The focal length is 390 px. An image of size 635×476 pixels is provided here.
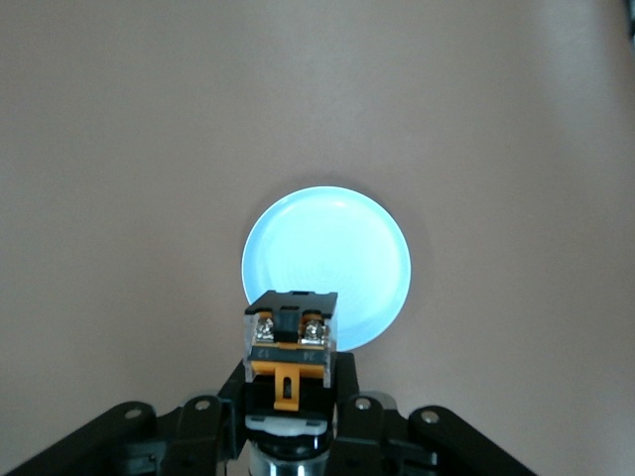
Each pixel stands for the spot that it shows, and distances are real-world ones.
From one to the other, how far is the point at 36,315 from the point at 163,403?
18.3 cm

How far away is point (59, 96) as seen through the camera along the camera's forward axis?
426 mm

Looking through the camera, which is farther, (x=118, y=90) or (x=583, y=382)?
(x=583, y=382)

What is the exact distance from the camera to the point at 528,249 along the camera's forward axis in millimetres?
435

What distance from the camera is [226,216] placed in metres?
0.437

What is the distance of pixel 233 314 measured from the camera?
450mm

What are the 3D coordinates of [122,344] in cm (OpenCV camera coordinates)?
(-23.7, 12.2, 45.7)

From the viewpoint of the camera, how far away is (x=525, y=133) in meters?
0.421

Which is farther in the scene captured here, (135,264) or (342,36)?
(135,264)

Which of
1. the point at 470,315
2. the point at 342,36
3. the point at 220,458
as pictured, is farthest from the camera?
the point at 470,315

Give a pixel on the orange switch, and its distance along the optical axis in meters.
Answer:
(288,347), 0.132 meters

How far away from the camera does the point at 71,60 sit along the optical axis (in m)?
0.421

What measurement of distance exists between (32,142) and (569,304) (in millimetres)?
642

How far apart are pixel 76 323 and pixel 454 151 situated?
0.483 m

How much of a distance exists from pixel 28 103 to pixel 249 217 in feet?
0.912

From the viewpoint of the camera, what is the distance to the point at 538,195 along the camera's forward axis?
429 millimetres

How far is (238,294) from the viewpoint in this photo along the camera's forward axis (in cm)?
44.7

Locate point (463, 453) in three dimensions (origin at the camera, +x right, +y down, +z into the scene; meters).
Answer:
(0.035, 0.052, 0.094)
